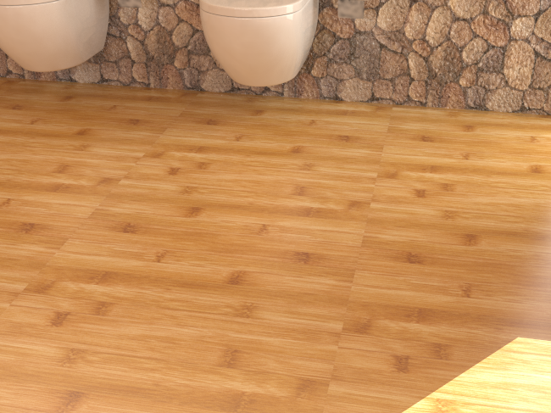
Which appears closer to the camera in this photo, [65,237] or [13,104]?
[65,237]

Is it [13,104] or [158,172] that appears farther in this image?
[13,104]

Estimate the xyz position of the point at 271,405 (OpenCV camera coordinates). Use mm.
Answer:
(-8, 417, 1589)

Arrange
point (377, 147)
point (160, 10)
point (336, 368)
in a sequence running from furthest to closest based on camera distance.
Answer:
point (160, 10) → point (377, 147) → point (336, 368)

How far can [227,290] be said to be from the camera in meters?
1.96

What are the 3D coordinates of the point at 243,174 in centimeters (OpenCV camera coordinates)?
(-11, -11, 254)

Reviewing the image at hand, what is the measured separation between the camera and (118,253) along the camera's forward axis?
6.94ft

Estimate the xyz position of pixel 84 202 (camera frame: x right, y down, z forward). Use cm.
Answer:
(-60, -1, 238)

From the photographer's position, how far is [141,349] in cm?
175

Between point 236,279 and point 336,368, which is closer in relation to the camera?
point 336,368

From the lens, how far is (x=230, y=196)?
241cm

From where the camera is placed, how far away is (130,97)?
320 centimetres

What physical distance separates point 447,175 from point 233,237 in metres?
0.80

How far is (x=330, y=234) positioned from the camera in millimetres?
2192

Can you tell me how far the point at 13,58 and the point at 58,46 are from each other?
21 cm

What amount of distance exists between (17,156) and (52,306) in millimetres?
965

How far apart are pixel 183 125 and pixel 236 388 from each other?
1491 mm

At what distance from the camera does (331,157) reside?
2.66 metres

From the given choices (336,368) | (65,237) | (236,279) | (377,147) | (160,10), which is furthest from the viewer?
(160,10)

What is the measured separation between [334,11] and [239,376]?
1.73m

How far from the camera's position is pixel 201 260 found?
2.08 metres

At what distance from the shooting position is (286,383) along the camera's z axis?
1.65 m

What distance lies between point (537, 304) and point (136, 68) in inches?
80.1
